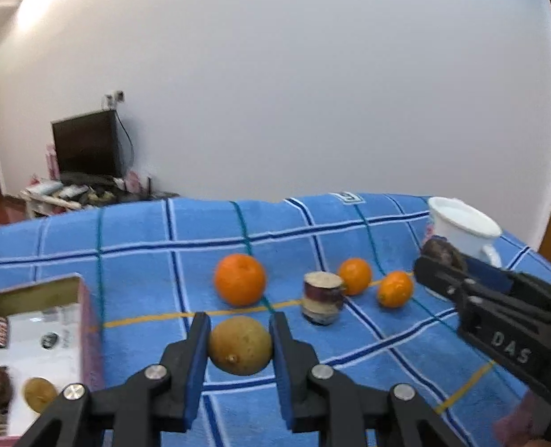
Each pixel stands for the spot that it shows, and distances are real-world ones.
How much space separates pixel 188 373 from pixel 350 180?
3.979ft

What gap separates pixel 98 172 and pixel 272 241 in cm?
169.1

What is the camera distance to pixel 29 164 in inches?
78.58

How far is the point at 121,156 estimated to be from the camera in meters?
1.52

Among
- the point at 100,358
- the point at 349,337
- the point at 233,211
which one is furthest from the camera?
the point at 233,211

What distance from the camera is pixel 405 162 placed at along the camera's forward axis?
1.09m

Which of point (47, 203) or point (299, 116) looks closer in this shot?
point (299, 116)

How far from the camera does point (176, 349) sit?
0.269 ft

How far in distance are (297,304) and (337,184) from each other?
1.04m

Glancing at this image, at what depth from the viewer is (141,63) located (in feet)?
4.16

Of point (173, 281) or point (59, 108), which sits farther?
point (59, 108)

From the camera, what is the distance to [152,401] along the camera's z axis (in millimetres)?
57

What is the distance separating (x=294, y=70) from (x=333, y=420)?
1273mm

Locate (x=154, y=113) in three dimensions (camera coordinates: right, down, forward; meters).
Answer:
(-0.673, -0.656, 1.371)

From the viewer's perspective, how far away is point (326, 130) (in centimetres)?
115.1

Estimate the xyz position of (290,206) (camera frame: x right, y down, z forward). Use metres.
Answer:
(0.018, -0.020, 0.326)

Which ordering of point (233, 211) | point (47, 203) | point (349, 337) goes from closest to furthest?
point (349, 337) < point (233, 211) < point (47, 203)

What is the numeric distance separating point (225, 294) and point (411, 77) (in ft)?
3.85

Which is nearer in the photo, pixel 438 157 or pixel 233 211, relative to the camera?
pixel 233 211

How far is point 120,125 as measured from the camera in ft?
4.78

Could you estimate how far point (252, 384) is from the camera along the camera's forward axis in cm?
16.3

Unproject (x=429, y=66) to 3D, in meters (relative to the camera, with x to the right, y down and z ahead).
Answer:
(0.675, -0.681, 0.886)

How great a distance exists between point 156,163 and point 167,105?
1.185ft
